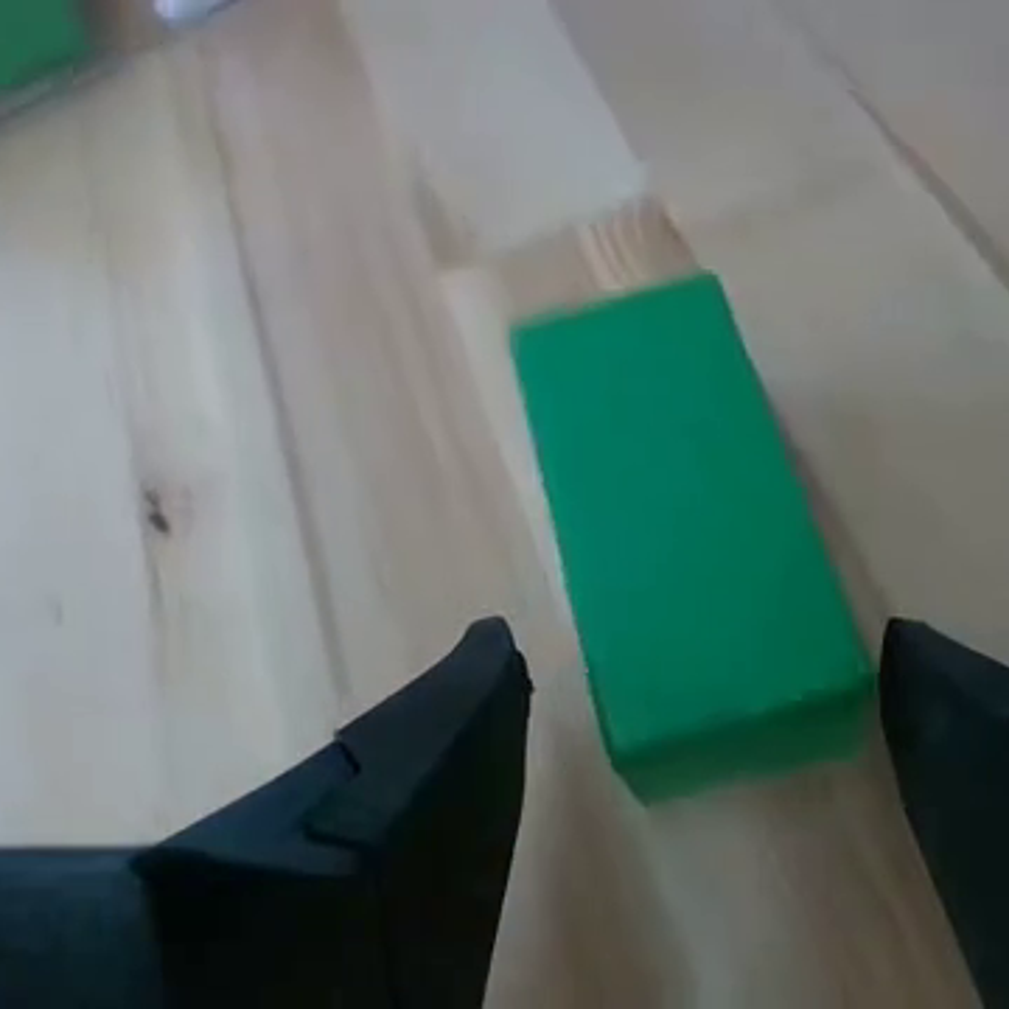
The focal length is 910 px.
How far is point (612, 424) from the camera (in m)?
0.114
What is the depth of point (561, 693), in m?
0.128
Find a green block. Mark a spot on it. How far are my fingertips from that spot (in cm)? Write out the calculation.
Where the fingertips would meet: pixel (704, 672), depth ≈ 11.0 cm
Green block: pixel (718, 640), depth ≈ 9.9 cm
Forward = object depth − fingertip depth = 9.9 − 11.0 = -1.1 cm
Right of the fingertips ≈ 0.1 cm
Down from the fingertips ≈ -0.5 cm
Straight-line distance = √(forward² + right² + down²) = √((-1.1)² + 0.1² + (-0.5)²) = 1.2 cm
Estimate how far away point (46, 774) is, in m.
0.133
